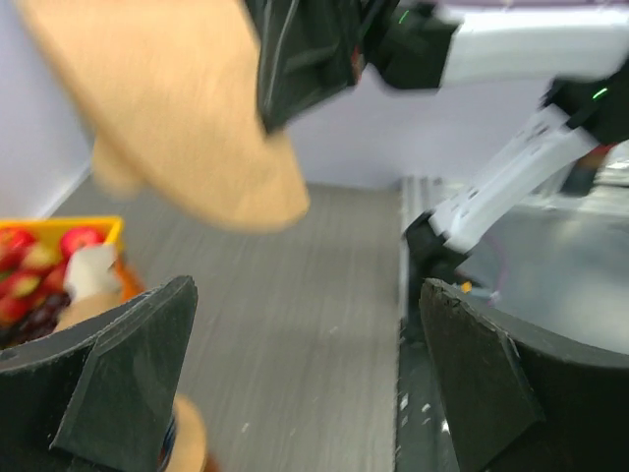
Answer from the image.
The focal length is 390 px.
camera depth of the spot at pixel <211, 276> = 0.67 metres
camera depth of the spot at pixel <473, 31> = 0.31 metres
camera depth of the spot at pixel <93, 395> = 0.08 metres
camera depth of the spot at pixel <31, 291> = 0.54 metres
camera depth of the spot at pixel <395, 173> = 0.86 metres
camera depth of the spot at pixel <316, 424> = 0.50 metres
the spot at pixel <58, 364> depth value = 0.07 metres
